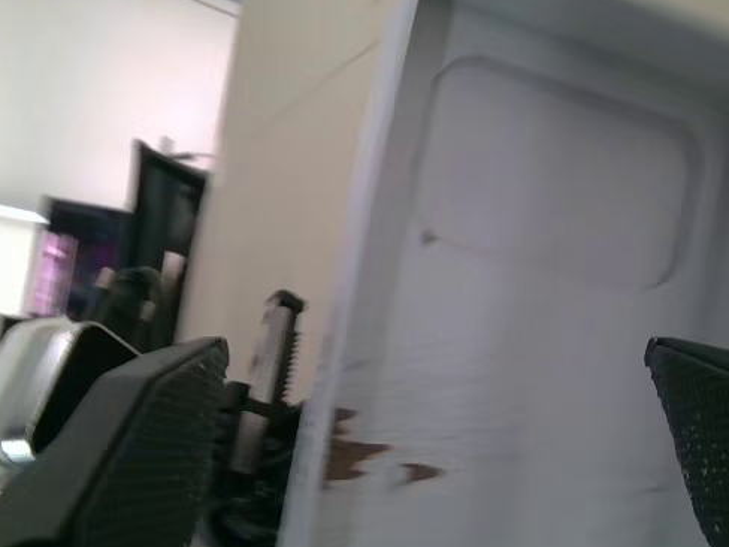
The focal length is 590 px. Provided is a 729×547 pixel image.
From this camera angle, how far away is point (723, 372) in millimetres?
77

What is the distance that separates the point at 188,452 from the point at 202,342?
0.066ft

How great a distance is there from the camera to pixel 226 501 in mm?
168

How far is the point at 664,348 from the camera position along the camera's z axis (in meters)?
0.095

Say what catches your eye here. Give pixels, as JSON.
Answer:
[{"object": "lid", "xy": [544, 292]}]

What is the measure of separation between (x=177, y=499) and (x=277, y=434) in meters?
0.098

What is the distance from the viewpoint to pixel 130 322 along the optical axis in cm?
19.6

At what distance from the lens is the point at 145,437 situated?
0.068 m

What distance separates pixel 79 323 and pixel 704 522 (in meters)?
0.170

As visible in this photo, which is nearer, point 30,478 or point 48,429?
point 30,478

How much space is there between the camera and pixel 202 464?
0.273 ft

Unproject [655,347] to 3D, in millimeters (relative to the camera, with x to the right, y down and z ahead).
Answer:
(50, 13, 98)

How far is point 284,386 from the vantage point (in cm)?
18.5

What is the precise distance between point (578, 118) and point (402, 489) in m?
0.109

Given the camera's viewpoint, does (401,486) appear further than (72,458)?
Yes

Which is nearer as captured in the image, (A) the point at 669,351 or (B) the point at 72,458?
(B) the point at 72,458

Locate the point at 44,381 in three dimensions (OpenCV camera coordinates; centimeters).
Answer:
(-8.9, 3.0, 16.4)

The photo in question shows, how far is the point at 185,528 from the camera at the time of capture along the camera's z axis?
7.6cm
